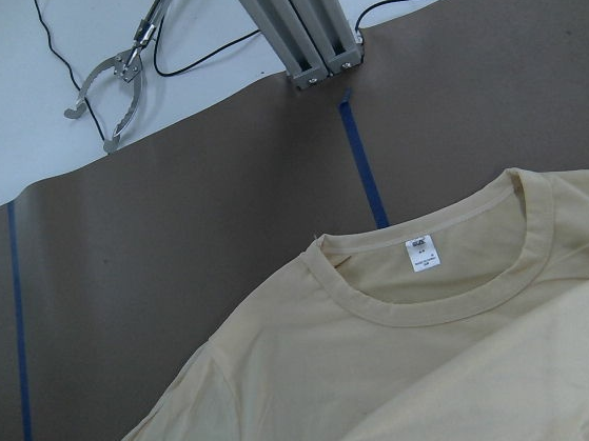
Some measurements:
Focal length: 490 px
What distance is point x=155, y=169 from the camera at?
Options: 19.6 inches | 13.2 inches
19.6 inches
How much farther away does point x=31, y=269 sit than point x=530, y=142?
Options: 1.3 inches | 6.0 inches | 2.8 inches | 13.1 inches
6.0 inches
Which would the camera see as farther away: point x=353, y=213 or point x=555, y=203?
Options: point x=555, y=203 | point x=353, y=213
point x=353, y=213
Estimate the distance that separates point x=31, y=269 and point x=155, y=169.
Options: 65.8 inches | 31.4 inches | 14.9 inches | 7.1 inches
7.1 inches
